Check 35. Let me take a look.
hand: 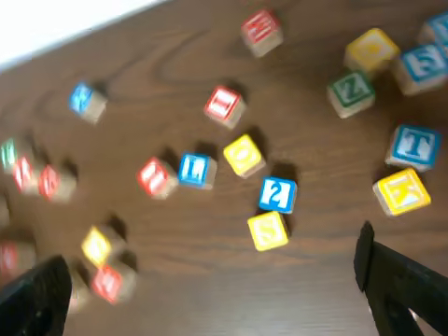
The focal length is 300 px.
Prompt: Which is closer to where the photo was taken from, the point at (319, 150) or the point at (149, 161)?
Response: The point at (319, 150)

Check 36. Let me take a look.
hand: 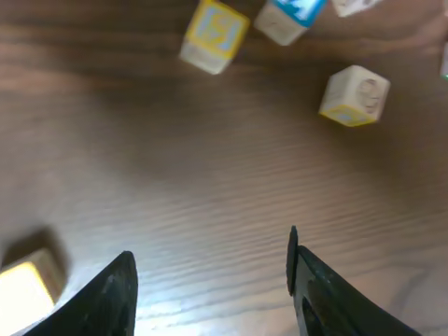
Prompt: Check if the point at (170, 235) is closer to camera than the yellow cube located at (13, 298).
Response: No

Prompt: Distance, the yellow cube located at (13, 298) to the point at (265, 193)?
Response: 16.4 centimeters

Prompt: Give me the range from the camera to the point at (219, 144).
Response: 21.4 centimeters

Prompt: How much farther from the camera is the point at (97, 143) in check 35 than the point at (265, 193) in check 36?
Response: 17.1 centimeters

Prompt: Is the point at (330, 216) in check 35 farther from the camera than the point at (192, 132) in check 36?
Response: Yes

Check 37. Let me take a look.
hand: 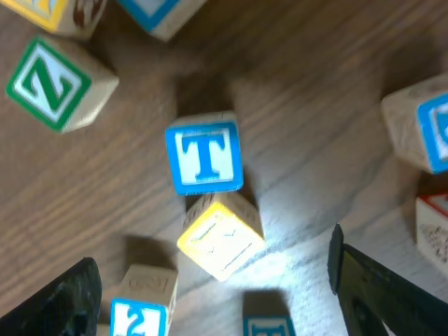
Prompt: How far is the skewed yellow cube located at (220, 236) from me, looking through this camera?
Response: 13.9 centimeters

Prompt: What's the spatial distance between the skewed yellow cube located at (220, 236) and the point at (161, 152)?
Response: 5.5 centimeters

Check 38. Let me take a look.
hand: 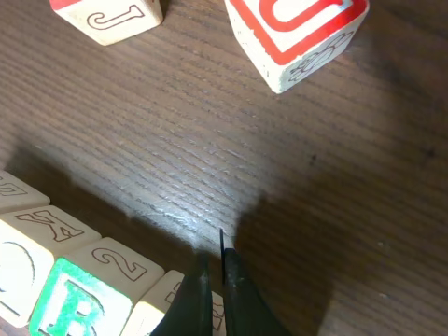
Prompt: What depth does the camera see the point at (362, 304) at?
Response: 11.0 centimeters

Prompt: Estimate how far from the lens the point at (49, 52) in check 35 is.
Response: 44.7 centimeters

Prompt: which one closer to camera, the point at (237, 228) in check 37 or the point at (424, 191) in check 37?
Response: The point at (237, 228) in check 37

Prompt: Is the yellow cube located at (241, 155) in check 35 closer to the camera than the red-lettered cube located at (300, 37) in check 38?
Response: No

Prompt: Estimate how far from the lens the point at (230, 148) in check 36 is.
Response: 21.6 centimeters

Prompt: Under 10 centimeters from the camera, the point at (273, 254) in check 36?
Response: No

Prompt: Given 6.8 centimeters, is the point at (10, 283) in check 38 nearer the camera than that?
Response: No

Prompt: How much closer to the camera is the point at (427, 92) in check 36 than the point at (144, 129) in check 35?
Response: 11.2 centimeters

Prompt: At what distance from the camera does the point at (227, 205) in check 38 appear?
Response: 11.7 centimeters

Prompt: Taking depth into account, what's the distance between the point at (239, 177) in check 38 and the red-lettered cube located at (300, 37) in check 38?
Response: 5.4 centimeters

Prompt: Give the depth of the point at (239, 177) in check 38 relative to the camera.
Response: 11.7 centimeters

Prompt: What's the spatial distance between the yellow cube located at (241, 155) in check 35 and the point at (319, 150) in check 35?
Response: 8.1 centimeters

